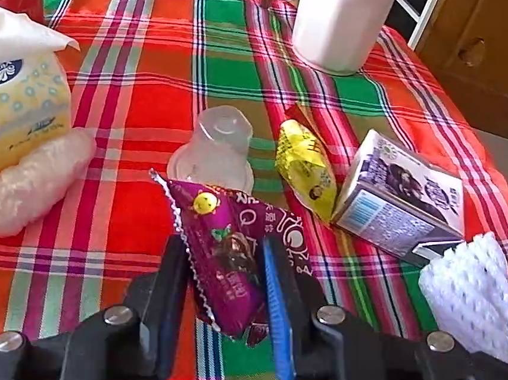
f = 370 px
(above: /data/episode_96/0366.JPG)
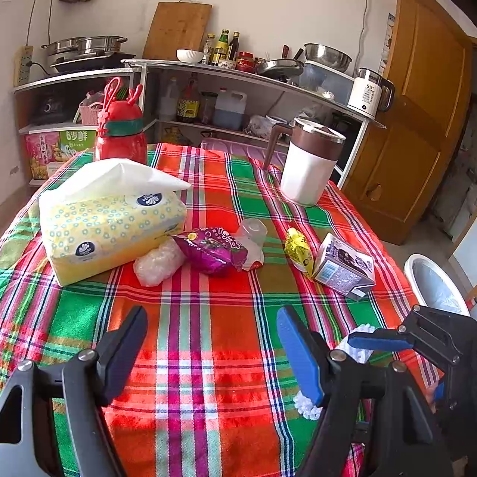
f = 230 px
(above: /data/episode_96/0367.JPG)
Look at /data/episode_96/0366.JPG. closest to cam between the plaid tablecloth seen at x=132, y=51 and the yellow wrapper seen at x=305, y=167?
The yellow wrapper.
